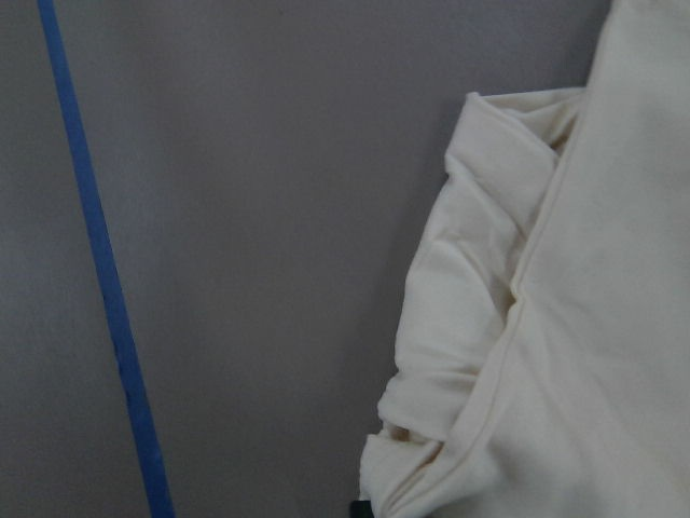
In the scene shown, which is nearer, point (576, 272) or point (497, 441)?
point (497, 441)

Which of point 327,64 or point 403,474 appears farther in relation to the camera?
point 327,64

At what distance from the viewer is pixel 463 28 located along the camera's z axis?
22.6cm

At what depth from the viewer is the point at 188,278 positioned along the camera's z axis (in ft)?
0.736

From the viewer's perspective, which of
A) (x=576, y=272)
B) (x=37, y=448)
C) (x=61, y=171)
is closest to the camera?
(x=576, y=272)

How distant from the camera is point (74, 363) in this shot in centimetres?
22.5

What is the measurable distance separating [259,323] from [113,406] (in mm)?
74

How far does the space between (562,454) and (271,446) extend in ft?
0.357

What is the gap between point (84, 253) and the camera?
9.34 inches

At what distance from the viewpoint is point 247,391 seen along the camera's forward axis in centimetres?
20.8

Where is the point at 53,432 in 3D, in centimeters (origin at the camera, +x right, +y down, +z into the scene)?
(-12.9, 7.5, 22.0)

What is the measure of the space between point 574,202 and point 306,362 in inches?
4.97

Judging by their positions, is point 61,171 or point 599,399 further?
point 61,171

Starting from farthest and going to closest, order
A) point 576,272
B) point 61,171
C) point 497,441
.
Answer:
point 61,171
point 576,272
point 497,441

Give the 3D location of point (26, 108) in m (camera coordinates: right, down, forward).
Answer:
(-0.169, -0.081, 0.264)

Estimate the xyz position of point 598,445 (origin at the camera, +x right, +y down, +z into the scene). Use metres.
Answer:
(0.090, 0.065, 0.178)

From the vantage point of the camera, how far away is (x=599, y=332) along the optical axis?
0.191 m

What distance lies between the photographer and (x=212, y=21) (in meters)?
0.253

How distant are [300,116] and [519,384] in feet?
0.487

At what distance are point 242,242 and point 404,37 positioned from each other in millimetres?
120

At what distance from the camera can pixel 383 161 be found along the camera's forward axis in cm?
21.9

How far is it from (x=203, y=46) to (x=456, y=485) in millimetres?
228

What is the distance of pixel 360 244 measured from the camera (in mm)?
212
